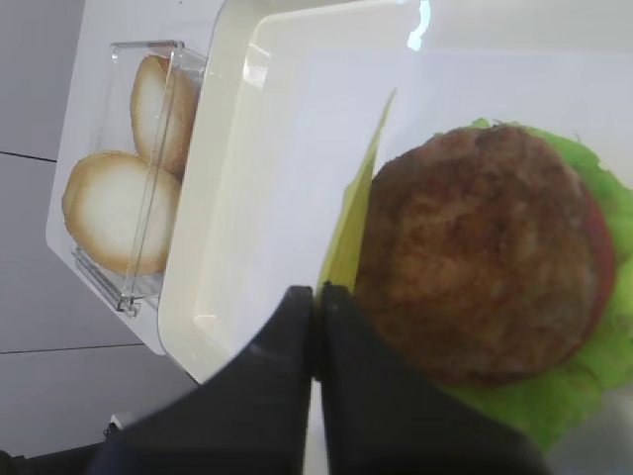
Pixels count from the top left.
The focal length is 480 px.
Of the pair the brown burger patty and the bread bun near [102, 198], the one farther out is the bread bun.
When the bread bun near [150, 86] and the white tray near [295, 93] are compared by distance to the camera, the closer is the white tray.
